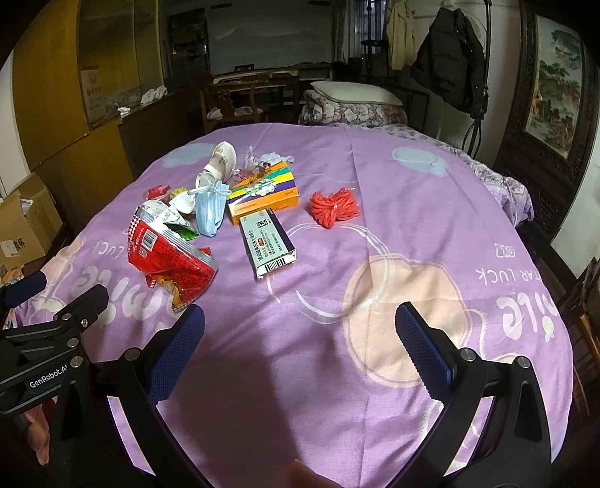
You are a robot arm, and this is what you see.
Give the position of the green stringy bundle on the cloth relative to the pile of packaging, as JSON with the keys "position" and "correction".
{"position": "to the right of the pile", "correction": "the stringy bundle is red, not green"}
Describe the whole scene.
A two-jawed gripper reaches over a purple printed cloth in a room with wooden furniture. A pile of small items, including packaging and boxes, sits toward the left of the cloth, with a red stringy bundle beside it. Behind it are a cabinet, a chair, hanging clothes and a framed picture on the right.
Which has the lower depth value, the white sandal at (221, 161) or the purple cloth-covered table at (375, 308)?
The purple cloth-covered table.
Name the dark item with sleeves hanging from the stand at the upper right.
A black jacket
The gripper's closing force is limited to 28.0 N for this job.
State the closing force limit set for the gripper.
28.0 N
